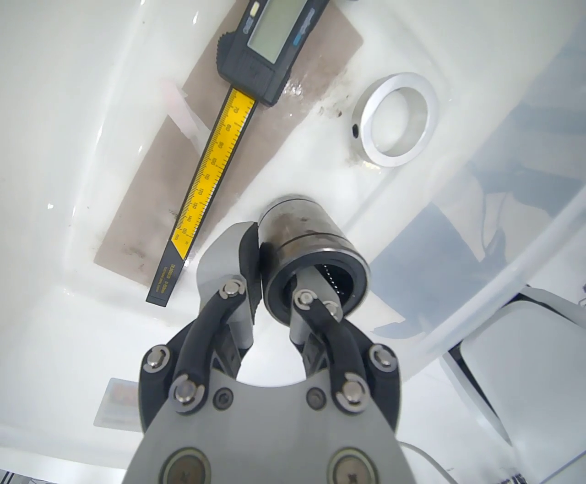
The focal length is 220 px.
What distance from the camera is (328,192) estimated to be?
0.504 ft

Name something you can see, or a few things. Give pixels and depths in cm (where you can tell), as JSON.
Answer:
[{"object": "aluminium ring", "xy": [364, 124]}, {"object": "digital caliper", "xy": [228, 136], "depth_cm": 12.0}, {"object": "steel bearing sleeve", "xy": [311, 257], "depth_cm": 10.1}]

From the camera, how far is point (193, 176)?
0.130 meters

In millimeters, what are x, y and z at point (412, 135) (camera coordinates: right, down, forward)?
(85, -69, 133)

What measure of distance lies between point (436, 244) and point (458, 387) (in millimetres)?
363

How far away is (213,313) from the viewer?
8.3 centimetres

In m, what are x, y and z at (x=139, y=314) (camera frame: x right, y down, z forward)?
(-0.118, 0.059, 0.184)

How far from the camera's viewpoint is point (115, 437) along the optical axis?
0.119 m

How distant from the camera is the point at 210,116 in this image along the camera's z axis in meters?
0.122

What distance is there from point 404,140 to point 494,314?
1.261ft

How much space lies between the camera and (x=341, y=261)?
10.4cm

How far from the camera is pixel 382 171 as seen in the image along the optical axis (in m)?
0.151

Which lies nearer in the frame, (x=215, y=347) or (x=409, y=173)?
(x=215, y=347)

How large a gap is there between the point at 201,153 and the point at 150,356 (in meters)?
0.109

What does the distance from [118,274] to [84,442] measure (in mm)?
105

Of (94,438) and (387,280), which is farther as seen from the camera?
(387,280)

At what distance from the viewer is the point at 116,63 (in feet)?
0.341

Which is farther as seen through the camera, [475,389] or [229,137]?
[475,389]
